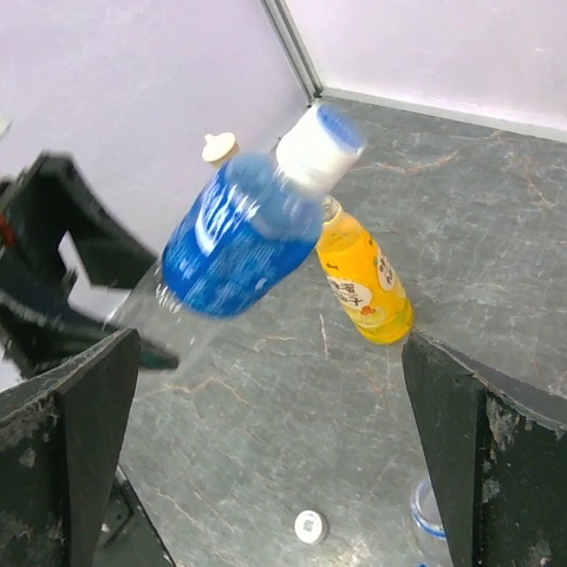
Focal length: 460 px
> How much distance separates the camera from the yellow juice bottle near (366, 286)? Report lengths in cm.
45.9
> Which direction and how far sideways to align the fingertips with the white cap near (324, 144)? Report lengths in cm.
right by 2.3
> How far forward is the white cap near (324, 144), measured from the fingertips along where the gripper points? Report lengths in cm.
8.4
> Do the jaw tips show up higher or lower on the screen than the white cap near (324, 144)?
lower
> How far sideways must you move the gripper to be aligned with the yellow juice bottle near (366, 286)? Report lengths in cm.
right by 9.4
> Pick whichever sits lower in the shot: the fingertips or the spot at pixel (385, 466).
the spot at pixel (385, 466)
